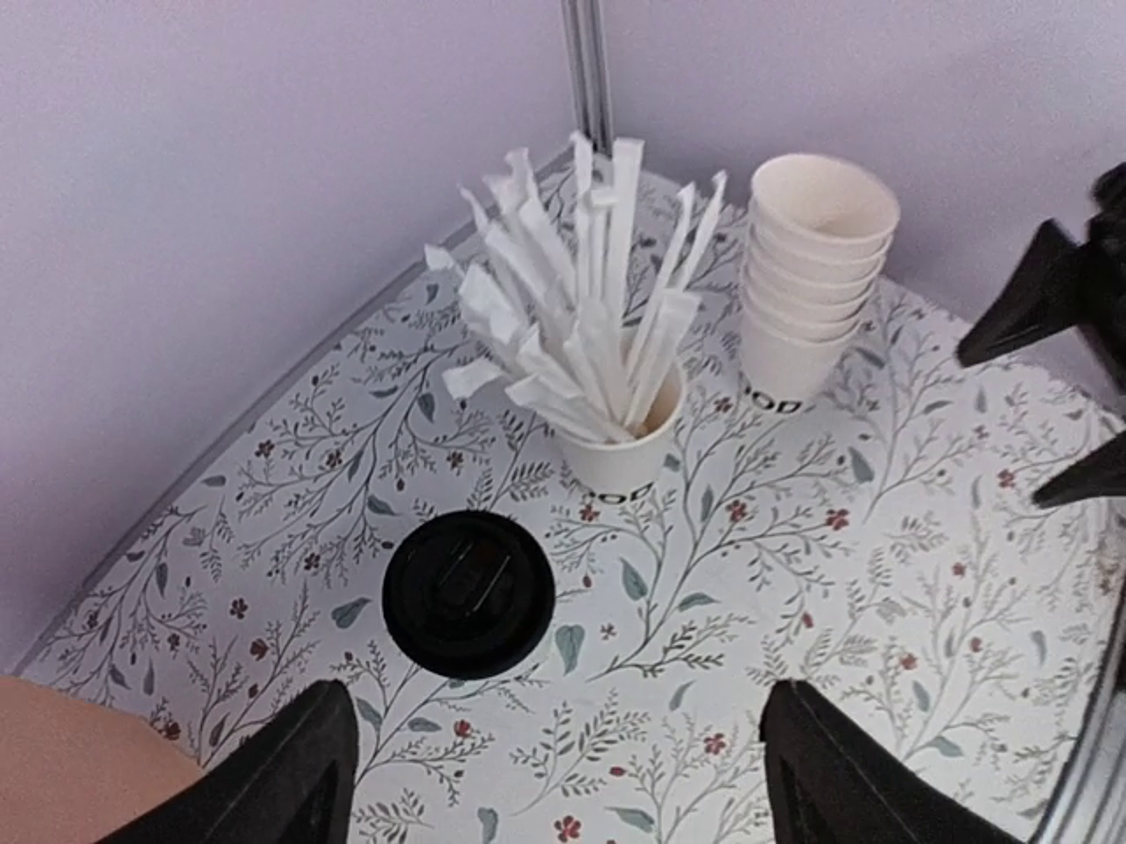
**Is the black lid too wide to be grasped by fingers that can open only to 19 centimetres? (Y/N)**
N

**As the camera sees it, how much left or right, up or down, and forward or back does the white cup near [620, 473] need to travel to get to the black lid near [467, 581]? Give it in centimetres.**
8.2 left, 4.5 down and 7.9 back

